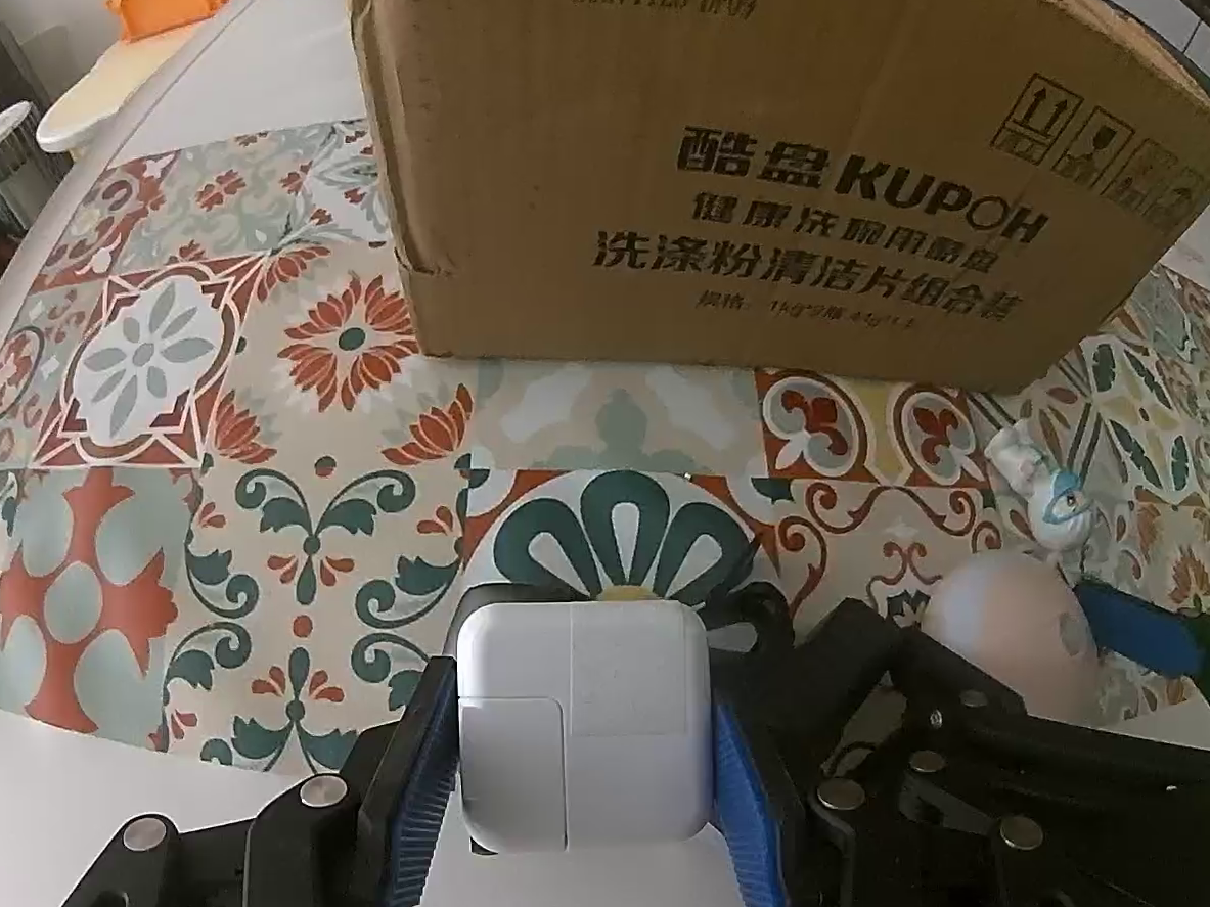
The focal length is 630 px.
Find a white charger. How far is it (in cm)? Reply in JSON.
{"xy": [585, 709], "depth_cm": 9.6}
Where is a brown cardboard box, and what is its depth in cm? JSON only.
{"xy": [692, 95], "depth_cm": 10.1}
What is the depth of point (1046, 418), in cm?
21.0
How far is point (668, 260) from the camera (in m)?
0.149
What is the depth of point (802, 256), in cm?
14.5
